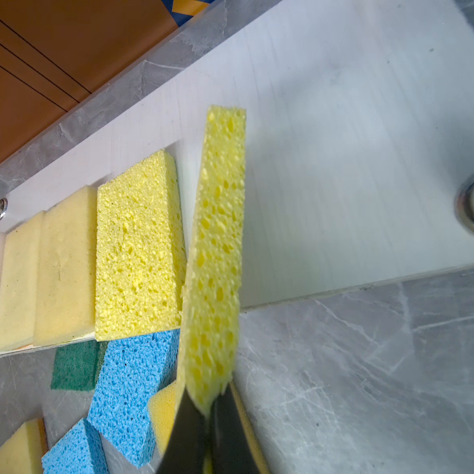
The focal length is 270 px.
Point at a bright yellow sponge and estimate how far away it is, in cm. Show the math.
Location: (213, 275)
Opposite edges: (203, 414), (225, 108)
Span in the image = √((225 − 203)² + (414 − 108)²) = 307 px
Real span ≈ 10.0 cm
Depth = focal length × real span ÷ span in the image = 270 × 10.0 ÷ 307 = 8.8 cm
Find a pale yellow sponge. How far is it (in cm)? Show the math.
Location: (142, 247)
Opposite edges: (139, 334), (142, 161)
Span in the image = √((142 − 139)² + (334 − 161)²) = 173 px
Real span ≈ 11.9 cm
Depth = focal length × real span ÷ span in the image = 270 × 11.9 ÷ 173 = 18.6 cm
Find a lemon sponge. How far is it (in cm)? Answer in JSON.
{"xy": [17, 292], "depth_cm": 25.3}
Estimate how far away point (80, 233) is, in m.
0.22
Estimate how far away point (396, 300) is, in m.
0.17
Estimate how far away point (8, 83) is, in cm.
46.0
